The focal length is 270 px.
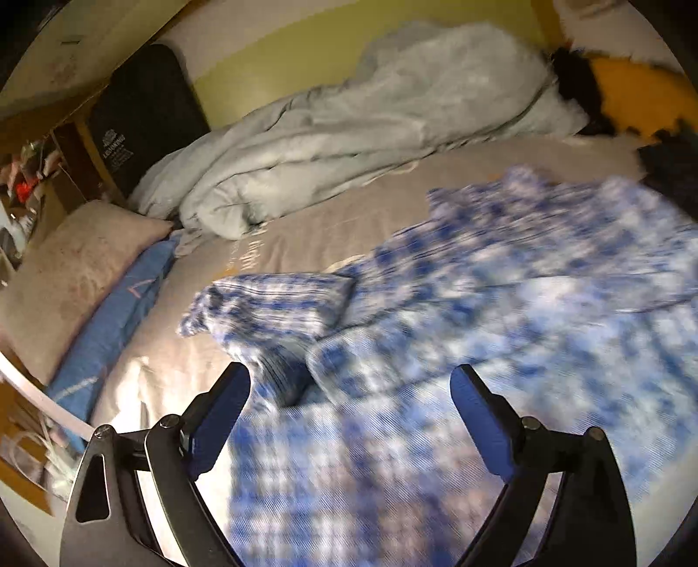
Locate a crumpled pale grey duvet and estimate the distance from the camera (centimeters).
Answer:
[349, 131], 49.2 centimeters

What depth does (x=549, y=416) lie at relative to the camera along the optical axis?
0.406 feet

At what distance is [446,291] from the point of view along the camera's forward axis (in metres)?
0.254

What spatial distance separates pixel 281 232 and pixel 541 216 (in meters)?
0.462

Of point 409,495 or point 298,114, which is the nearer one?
point 409,495

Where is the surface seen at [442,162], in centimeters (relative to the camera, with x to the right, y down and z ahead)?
(19.8, -26.9, 48.7)

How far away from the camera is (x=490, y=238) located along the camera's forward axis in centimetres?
28.0

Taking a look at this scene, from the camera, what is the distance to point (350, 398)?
19.0 centimetres

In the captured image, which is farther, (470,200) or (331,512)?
(470,200)

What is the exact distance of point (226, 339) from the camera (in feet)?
0.872

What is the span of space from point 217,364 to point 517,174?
50.8cm

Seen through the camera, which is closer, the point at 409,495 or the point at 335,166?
the point at 409,495

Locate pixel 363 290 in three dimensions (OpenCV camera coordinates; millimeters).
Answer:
(19, -1, 311)

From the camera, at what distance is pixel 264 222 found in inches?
23.46

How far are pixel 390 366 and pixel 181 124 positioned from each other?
3.399 ft

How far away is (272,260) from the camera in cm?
45.7

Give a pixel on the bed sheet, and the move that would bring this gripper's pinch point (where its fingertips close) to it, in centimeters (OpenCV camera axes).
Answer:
[330, 226], offset (-2.9, -15.1, 33.8)

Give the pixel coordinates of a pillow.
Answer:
(73, 270)

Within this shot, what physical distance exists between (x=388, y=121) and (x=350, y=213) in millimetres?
234

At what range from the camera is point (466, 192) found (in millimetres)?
371
